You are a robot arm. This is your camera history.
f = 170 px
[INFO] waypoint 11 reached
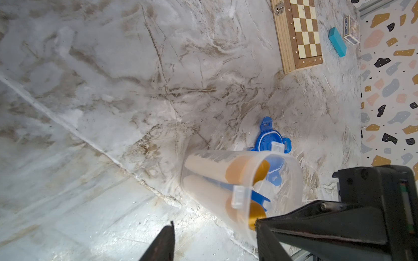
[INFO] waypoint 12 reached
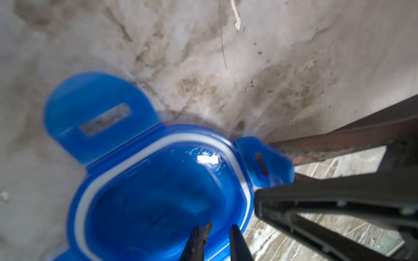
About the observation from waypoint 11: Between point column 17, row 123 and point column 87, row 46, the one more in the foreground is point column 17, row 123.
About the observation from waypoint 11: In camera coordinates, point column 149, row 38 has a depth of 9.1 inches.
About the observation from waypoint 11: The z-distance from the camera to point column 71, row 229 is 7.1 inches.
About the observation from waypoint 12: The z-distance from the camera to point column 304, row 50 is 3.5 inches.
